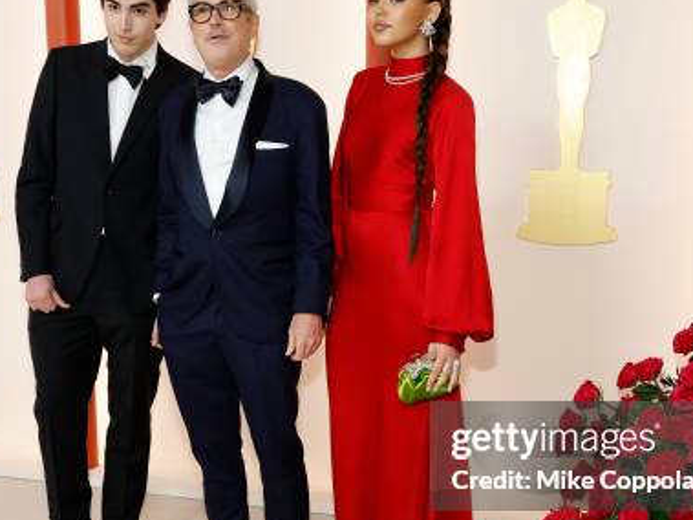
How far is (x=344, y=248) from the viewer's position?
2571 mm

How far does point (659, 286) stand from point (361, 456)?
1.24m

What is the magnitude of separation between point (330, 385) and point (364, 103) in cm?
73

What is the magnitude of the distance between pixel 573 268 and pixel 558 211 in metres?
0.21

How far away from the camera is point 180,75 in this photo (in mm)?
2807

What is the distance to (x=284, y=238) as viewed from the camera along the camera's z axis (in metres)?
2.55

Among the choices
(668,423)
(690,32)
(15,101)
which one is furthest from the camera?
(15,101)

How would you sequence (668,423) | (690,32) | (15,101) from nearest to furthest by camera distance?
(668,423), (690,32), (15,101)

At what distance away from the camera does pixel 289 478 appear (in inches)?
105

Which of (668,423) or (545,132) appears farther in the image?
(545,132)

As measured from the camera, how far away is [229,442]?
274 cm

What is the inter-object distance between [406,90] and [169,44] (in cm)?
149

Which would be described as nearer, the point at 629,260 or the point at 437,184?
the point at 437,184

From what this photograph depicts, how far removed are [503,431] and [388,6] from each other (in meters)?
1.73

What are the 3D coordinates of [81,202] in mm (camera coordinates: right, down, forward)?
(-718, -155, 2755)

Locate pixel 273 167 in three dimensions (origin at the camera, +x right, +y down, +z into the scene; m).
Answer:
(-0.18, -0.22, 2.50)

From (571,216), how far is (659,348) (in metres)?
0.53

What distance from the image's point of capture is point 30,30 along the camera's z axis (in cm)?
380

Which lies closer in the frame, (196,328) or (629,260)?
(196,328)

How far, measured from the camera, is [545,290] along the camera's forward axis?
3.36 meters

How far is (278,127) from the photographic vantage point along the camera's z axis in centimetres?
251

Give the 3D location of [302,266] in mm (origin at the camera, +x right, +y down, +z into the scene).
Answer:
(-108, 16, 2498)

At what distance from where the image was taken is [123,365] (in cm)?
286
